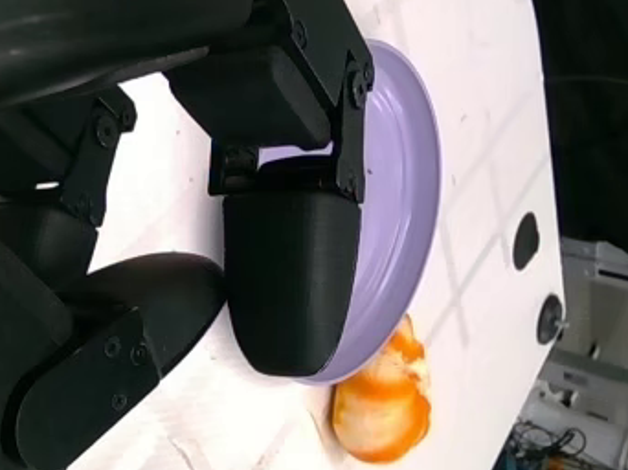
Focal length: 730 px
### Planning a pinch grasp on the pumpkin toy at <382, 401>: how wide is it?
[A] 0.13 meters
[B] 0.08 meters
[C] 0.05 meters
B

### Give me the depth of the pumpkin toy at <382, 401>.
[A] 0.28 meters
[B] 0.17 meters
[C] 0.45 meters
C

